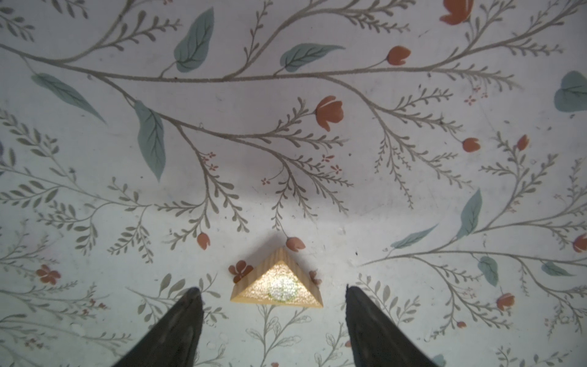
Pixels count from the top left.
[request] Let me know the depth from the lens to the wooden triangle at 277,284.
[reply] 0.118 m
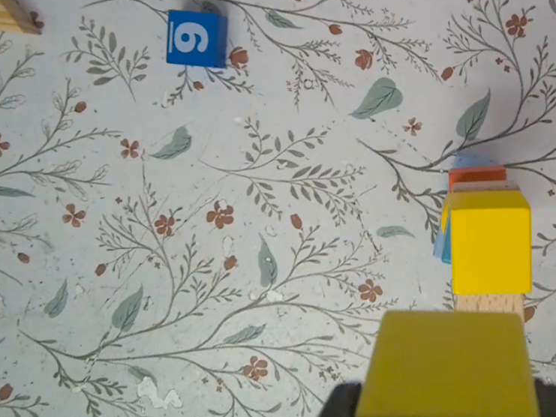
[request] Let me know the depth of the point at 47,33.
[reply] 0.366 m
